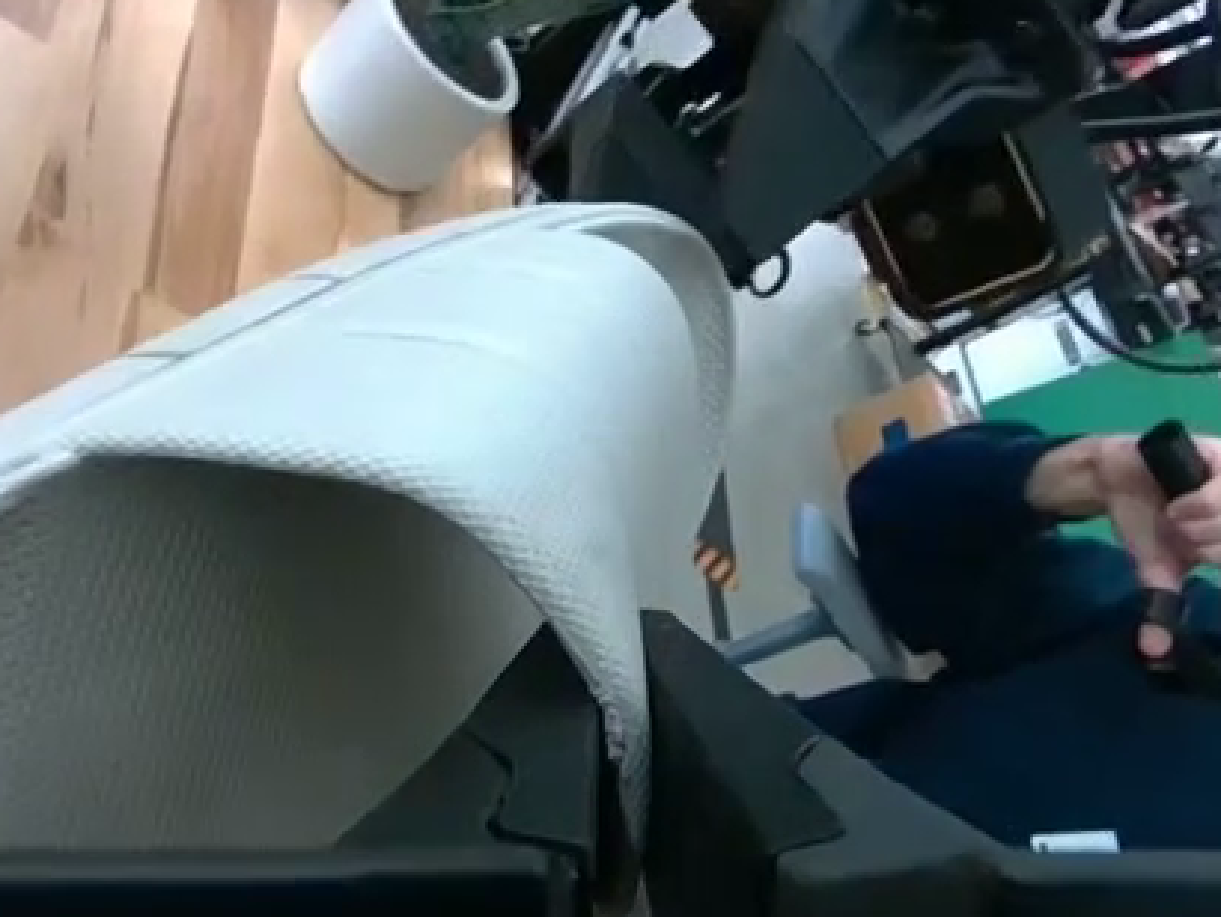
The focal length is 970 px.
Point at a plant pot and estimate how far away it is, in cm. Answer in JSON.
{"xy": [397, 117], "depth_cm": 49.7}
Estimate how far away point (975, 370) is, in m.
3.923
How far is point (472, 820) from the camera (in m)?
0.061
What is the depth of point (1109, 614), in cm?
86.6
